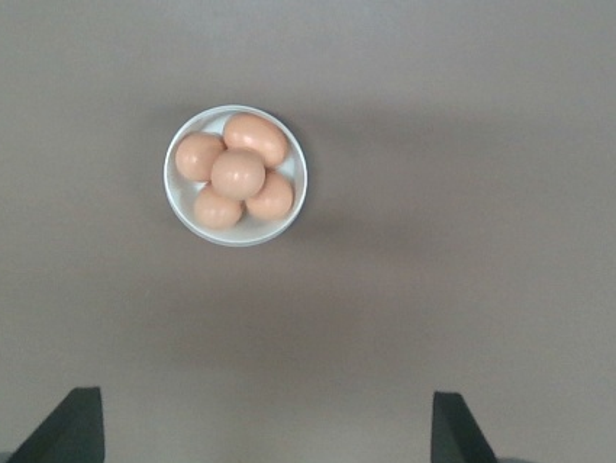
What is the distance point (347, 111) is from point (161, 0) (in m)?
0.18

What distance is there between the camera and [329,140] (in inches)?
19.59

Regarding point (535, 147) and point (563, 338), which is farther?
point (563, 338)

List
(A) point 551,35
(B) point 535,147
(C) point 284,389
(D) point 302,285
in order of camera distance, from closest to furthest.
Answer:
1. (A) point 551,35
2. (B) point 535,147
3. (D) point 302,285
4. (C) point 284,389

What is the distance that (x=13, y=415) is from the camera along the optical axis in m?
0.60

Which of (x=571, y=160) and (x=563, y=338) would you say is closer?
(x=571, y=160)

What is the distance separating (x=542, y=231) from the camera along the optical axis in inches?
20.65

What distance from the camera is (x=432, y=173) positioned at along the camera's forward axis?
1.664ft

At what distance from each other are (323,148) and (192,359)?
0.25 m

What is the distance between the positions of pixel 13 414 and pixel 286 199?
1.288 ft

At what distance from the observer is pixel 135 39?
1.540 feet

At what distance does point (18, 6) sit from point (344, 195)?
1.063ft

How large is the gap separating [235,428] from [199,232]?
24.2cm

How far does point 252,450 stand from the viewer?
614 mm

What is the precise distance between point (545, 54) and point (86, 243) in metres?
0.45

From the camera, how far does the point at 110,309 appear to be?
560mm

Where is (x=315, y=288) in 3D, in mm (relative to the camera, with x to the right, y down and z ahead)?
(7, 54, 549)

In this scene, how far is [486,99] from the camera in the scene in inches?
19.01

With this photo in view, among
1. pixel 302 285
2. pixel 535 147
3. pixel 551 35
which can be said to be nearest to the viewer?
pixel 551 35

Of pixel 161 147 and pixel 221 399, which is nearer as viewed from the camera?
pixel 161 147

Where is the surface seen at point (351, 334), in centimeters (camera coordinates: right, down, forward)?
(4.3, 10.2, 56.5)

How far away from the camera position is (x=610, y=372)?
576 mm

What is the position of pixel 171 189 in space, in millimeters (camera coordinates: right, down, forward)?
(-115, -36, 474)
